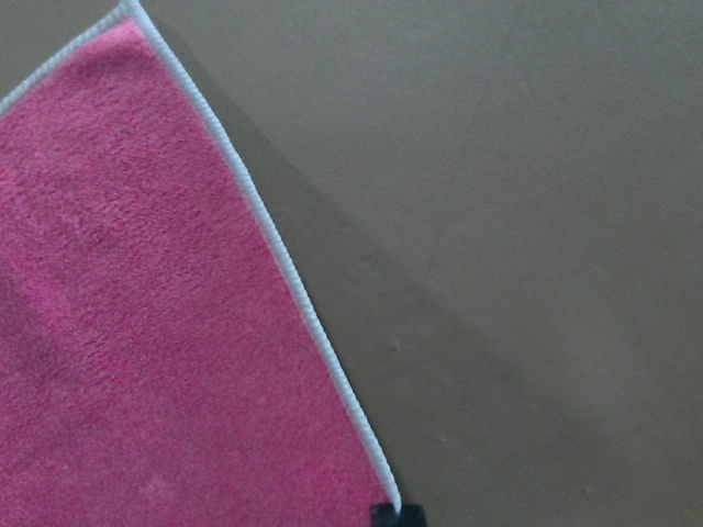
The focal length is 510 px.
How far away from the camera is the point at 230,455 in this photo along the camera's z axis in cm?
21.7

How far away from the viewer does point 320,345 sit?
8.18 inches

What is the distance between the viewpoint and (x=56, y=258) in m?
0.23

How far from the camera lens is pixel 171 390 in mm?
220

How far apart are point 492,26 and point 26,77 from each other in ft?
0.66

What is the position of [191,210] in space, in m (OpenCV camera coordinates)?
(-0.068, -0.022, 0.214)

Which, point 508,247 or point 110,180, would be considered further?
point 110,180

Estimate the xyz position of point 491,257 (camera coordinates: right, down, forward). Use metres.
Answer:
(0.054, -0.002, 0.198)

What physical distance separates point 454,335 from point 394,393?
0.111 ft

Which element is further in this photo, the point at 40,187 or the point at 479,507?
the point at 40,187

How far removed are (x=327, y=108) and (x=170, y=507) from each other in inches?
7.27

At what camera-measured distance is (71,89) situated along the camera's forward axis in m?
0.22

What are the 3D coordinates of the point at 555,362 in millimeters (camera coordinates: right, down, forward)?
(78, 39, 196)

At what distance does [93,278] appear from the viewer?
8.78 inches

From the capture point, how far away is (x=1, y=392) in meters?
0.23

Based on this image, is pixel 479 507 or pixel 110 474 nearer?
pixel 479 507

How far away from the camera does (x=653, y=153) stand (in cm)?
18.6

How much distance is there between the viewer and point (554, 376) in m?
0.20

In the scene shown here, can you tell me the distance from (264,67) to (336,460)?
6.47 inches

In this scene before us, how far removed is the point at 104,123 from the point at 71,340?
97mm

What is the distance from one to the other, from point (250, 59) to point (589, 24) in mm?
131
